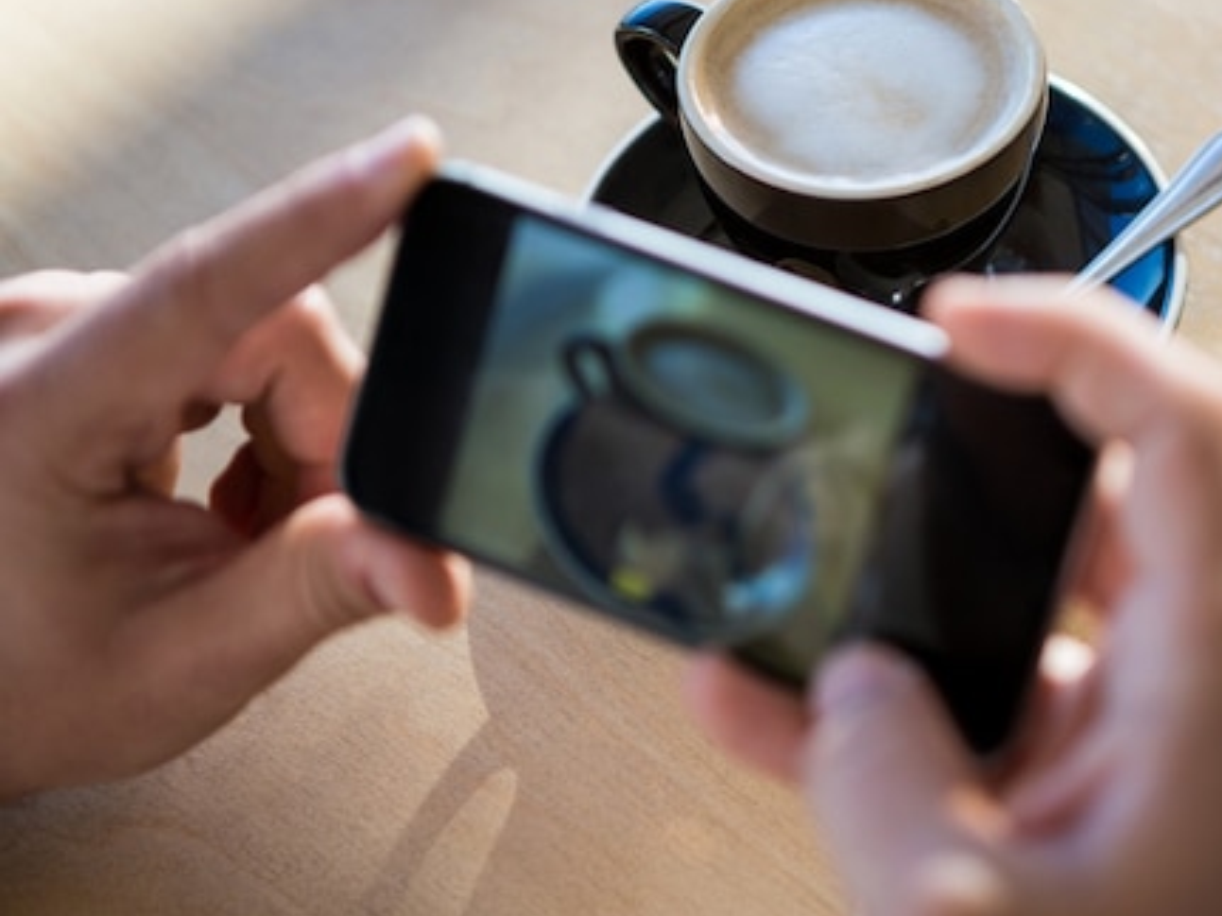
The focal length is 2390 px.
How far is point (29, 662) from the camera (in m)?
0.484
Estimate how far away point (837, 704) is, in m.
0.437
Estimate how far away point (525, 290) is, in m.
0.455
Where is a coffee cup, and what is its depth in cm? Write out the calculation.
Pixel: (849, 112)
Endpoints: (616, 43), (1030, 151)
Apparent size = sqrt((1030 - 616)^2 + (151 - 43)^2) = 428 px
Actual size ≈ 10.2 cm
Depth = focal length * actual size / apparent size = 2390 * 10.2 / 428 = 57.0 cm
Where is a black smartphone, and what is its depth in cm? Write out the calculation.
Pixel: (707, 443)
Endpoints: (384, 319), (1058, 579)
Apparent size = sqrt((1058 - 384)^2 + (579 - 319)^2) = 722 px
Actual size ≈ 13.7 cm
Depth = focal length * actual size / apparent size = 2390 * 13.7 / 722 = 45.4 cm
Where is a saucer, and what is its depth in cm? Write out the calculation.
Pixel: (1036, 231)
Endpoints: (593, 180), (1178, 242)
Apparent size = sqrt((1178 - 593)^2 + (242 - 180)^2) = 588 px
Actual size ≈ 14.4 cm
Depth = focal length * actual size / apparent size = 2390 * 14.4 / 588 = 58.5 cm
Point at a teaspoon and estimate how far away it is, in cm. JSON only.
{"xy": [1180, 202], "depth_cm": 54.8}
